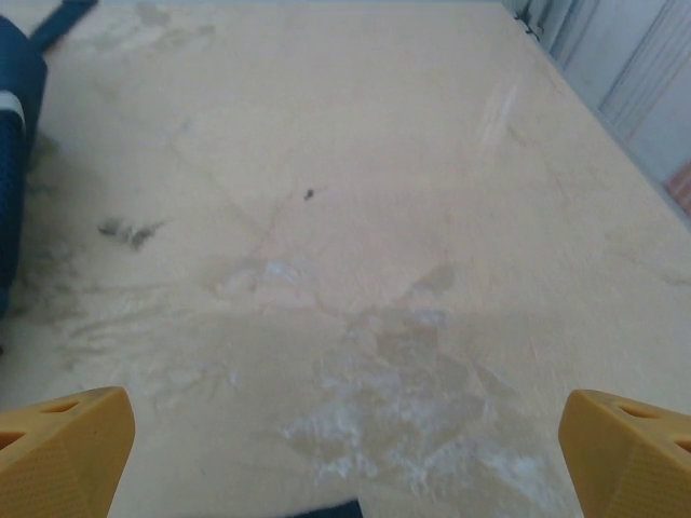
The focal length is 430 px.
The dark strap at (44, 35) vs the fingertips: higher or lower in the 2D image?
higher

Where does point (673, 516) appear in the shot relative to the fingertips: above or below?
below

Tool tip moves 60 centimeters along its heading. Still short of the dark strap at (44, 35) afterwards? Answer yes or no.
no

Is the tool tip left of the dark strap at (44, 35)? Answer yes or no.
no

